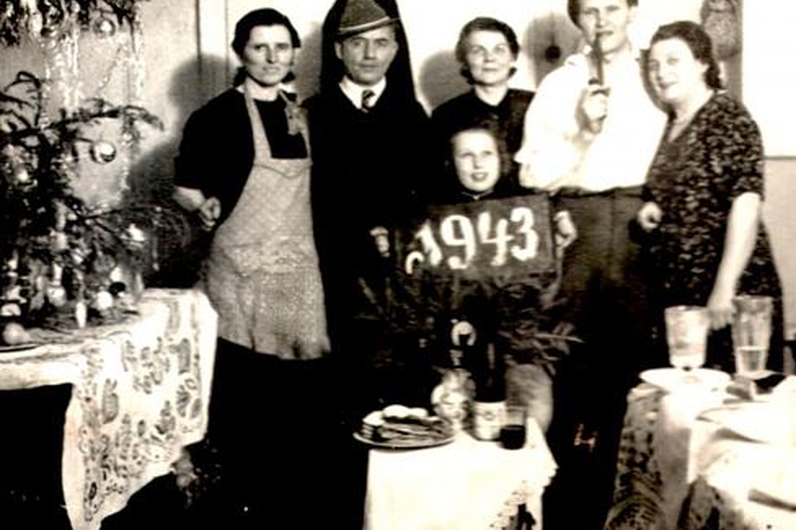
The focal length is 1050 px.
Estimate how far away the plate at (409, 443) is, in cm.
195.0
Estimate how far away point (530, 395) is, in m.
2.432
